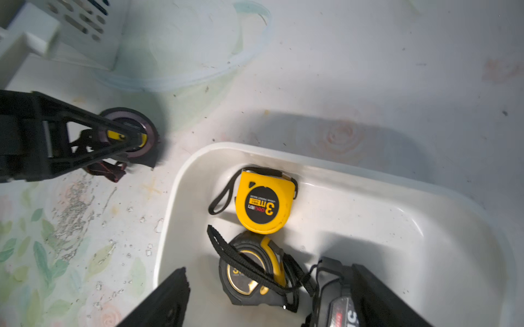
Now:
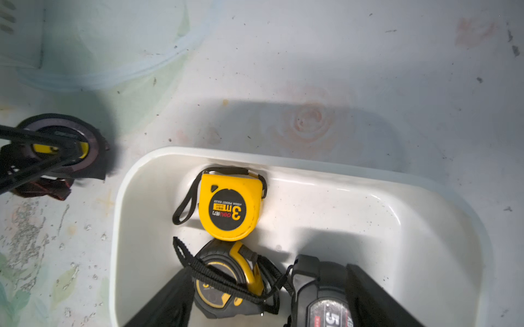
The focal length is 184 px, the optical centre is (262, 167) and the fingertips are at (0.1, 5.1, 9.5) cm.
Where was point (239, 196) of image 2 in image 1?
[273, 193]
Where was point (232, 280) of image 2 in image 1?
[261, 269]
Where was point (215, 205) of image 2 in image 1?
[251, 200]
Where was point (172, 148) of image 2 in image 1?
[228, 143]
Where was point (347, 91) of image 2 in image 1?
[377, 112]
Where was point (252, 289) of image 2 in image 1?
[278, 281]
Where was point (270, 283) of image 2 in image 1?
[291, 281]
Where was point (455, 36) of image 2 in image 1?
[482, 73]
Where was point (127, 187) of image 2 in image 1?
[184, 173]
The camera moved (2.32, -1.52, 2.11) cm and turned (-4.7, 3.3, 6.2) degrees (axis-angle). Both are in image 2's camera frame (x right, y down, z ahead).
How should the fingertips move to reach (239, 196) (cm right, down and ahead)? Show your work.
Same point in image 1: (273, 193)
Lens distortion: small
Without the rotation = (273, 193) rotated by (4.7, -3.3, -6.2) degrees = (264, 177)
Disparity in x = 264 - 239 = 25 px
Pixels from centre = 264 - 262 = 2 px
Depth = (focal length · move right - pixels from centre · move ahead) / disparity = (184 · 2.32 - 2 · 2.11) / 25 = (426.88 - 4.22) / 25 = 422.66 / 25 = 16.9 cm
Right of the camera ≈ -2.2 cm
Down from the camera ≈ 2.4 cm
Offset = (right, down, depth) - fingertips = (-2.2, 2.4, 16.9) - (0.1, 5.1, 9.5) = (-2.3, -2.7, 7.4) cm
Between the fingers? no
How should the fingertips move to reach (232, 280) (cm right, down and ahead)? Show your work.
Same point in image 1: (261, 269)
Lens distortion: small
Without the rotation = (261, 269) rotated by (4.7, -3.3, -6.2) degrees = (260, 250)
Disparity in y = 250 - 280 = -30 px
Pixels from centre = 250 - 167 = 83 px
Depth = (focal length · move down - pixels from centre · move ahead) / disparity = (184 · (-1.52) - 83 · 2.11) / (-30) = (-279.68 - 175.13) / (-30) = -454.81 / (-30) = 15.2 cm
Right of the camera ≈ -2.5 cm
Down from the camera ≈ 8.7 cm
Offset = (right, down, depth) - fingertips = (-2.5, 8.7, 15.2) - (0.1, 5.1, 9.5) = (-2.6, 3.6, 5.7) cm
Between the fingers? no
